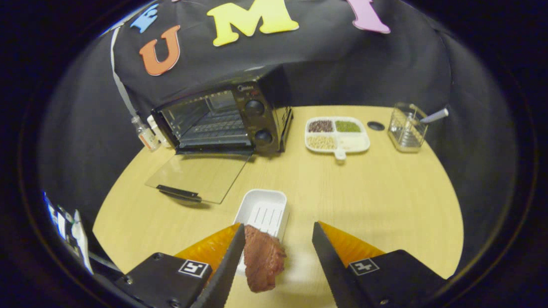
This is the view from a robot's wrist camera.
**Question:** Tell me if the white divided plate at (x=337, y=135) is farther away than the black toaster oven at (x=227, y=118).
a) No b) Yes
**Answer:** a) No

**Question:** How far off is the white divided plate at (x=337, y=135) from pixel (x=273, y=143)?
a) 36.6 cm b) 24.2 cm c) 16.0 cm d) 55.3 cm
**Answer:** c) 16.0 cm

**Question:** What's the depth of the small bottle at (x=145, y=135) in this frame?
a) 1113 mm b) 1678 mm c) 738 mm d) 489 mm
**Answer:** d) 489 mm

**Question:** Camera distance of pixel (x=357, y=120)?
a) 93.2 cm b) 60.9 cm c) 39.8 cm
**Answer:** c) 39.8 cm

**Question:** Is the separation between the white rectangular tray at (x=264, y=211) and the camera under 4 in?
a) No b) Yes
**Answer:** a) No

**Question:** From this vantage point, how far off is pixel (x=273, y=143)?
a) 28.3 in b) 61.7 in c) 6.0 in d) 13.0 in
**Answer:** d) 13.0 in

